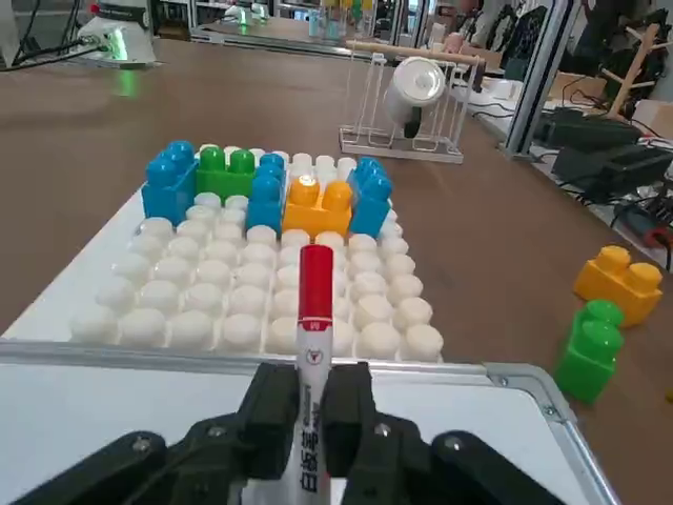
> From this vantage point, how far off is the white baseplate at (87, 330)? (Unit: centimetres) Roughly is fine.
25 cm
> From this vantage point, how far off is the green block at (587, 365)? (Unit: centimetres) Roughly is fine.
29 cm
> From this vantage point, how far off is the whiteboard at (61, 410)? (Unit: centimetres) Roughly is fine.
21 cm
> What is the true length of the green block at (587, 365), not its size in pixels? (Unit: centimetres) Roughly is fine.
8 cm
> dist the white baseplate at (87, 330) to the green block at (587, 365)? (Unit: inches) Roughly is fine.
13 in
